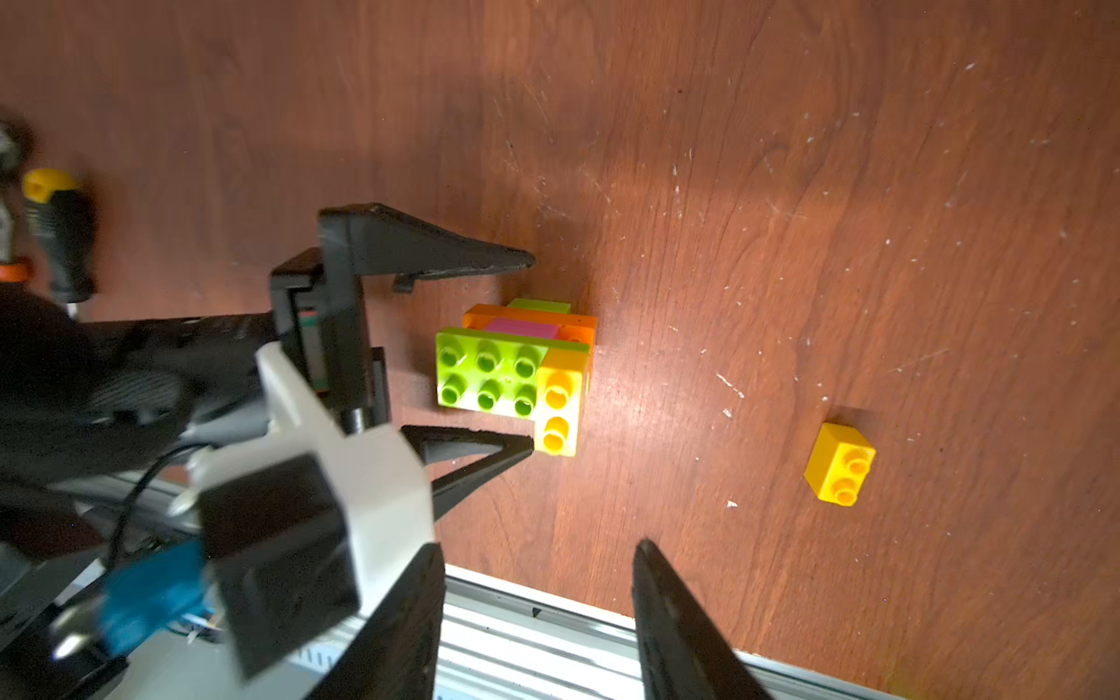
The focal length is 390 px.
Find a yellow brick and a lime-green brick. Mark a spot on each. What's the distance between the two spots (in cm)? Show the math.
Yellow brick: pixel (842, 455), depth ≈ 19.0 cm
Lime-green brick: pixel (484, 363), depth ≈ 16.7 cm
Difference across the image ≈ 17.6 cm
Depth difference = 19.0 - 16.7 = 2.3 cm
Total distance = √(difference across the image² + depth difference²) = √(17.6² + 2.3²) = 17.7 cm
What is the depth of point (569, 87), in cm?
18.6
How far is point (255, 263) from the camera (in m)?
0.256
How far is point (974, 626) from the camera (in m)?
0.222
